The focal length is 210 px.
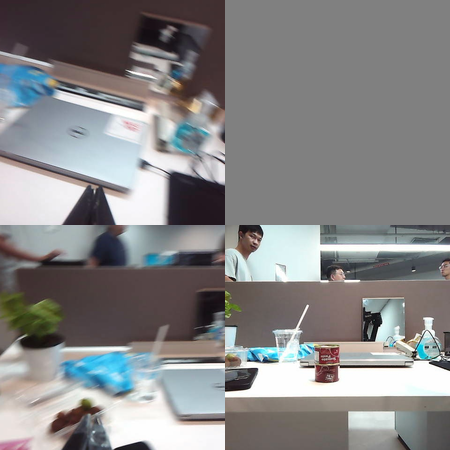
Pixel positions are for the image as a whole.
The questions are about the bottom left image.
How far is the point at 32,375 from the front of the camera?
660 mm

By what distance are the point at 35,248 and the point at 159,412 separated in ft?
7.78

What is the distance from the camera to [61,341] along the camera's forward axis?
2.157 feet

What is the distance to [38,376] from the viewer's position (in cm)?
65.4

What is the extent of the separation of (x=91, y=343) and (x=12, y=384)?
13.93 inches

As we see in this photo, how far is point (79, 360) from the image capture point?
81.2 cm

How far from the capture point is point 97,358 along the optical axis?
2.442 feet

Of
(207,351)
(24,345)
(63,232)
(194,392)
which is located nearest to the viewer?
(194,392)

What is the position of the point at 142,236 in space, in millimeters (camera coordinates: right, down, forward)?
(430, -1439, 3049)

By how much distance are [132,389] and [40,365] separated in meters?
0.28

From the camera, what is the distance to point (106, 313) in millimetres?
859

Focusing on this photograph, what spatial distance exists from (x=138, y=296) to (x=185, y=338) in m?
0.28

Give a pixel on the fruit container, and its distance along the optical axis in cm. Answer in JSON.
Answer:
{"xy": [74, 417], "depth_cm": 47.0}

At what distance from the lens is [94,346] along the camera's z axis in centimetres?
91.3

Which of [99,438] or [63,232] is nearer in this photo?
[99,438]

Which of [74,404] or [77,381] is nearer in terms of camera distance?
[74,404]

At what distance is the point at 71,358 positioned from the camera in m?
0.82

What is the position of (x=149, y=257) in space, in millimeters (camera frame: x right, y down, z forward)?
(548, -1184, 3146)
